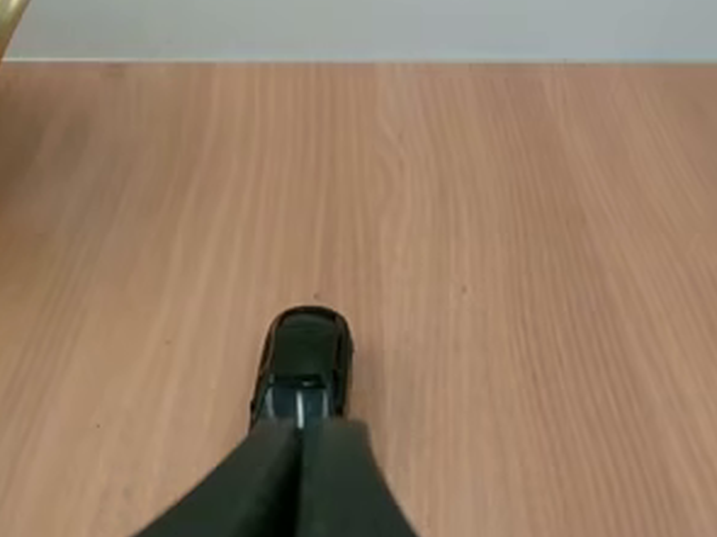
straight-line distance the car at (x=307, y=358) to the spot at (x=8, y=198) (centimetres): 18.1
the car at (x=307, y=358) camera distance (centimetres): 27.3
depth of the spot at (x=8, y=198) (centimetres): 38.9
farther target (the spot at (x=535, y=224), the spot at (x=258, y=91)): spot at (x=258, y=91)
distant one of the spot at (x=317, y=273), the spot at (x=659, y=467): spot at (x=317, y=273)
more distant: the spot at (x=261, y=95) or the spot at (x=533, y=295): spot at (x=261, y=95)
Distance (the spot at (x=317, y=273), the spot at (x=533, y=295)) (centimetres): 7.9
